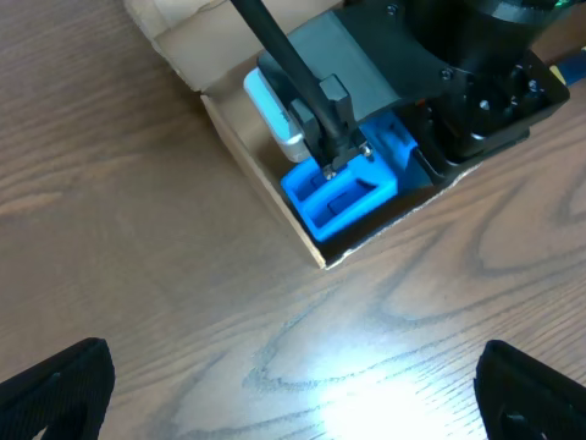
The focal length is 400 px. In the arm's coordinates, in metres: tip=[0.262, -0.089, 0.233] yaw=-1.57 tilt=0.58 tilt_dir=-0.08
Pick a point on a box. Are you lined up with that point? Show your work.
Box: pixel (210, 55)
Going straight down, the gripper lands at: (273, 296)
Offset right in the picture ≈ -0.045 m
Offset up in the picture ≈ 0.161 m
Picture right, in the arm's axes = (cos(yaw), sin(yaw)) = (cos(-1.57), sin(-1.57)) = (0.001, -1.000)
Picture up, in the arm's axes = (-sin(yaw), cos(yaw)) = (1.000, 0.001)
Move = offset right · picture right + offset up · picture up = -0.045 · (0.001, -1.000) + 0.161 · (1.000, 0.001) = (0.161, 0.045) m
Goal = tip + move = (0.262, -0.089) + (0.161, 0.045) = (0.423, -0.044) m
Length of the move = √(0.161² + 0.045²) = 0.167 m
Lined up (within 0.02 m)? 0.167 ≥ 0.02, so no
